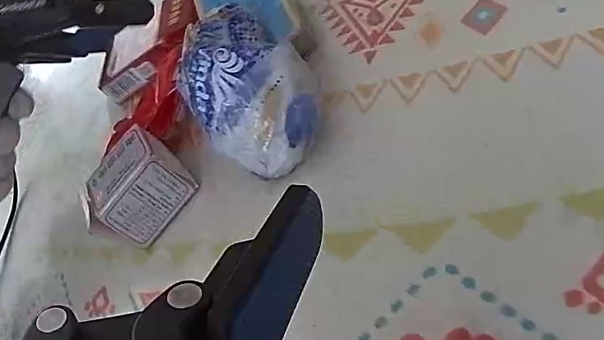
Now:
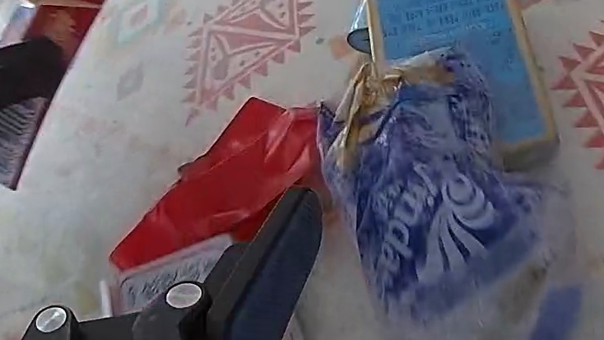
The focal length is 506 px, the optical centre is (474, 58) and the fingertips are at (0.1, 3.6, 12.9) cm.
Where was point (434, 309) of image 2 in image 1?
[227, 124]
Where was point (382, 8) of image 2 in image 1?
[205, 6]
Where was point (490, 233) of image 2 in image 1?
[242, 72]
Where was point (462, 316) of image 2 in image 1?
[242, 124]
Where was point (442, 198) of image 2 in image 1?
[214, 61]
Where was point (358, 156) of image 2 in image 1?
[184, 66]
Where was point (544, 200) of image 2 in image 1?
[273, 51]
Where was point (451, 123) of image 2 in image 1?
[229, 35]
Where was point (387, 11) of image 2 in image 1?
[208, 6]
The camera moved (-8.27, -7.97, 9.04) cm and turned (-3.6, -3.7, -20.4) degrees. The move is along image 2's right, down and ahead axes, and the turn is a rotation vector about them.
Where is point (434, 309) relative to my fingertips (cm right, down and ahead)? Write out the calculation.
In image 1: (227, 124)
Lens distortion: too large to triangulate
Depth by eye ≈ 10.9 cm
Right of the camera ≈ -1.0 cm
Down from the camera ≈ 5.9 cm
Offset = (right, down, depth) - fingertips = (-1.0, 5.9, 10.9) - (0.1, 3.6, 12.9) = (-1.1, 2.3, -2.0) cm
Is that point where the fingertips would close? maybe
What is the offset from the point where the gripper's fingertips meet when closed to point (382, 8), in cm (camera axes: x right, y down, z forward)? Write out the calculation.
In image 1: (205, 6)
Lens distortion: too large to triangulate
Depth by eye ≈ 18.1 cm
Right of the camera = (x - centre x) · depth / focal length = (382 - 474) · 18.1 / 506 = -3.3 cm
Down from the camera = (y - centre y) · depth / focal length = (8 - 58) · 18.1 / 506 = -1.8 cm
Offset = (right, down, depth) - fingertips = (-3.3, -1.8, 18.1) - (0.1, 3.6, 12.9) = (-3.4, -5.4, 5.2) cm
Is that point where the fingertips would close? no
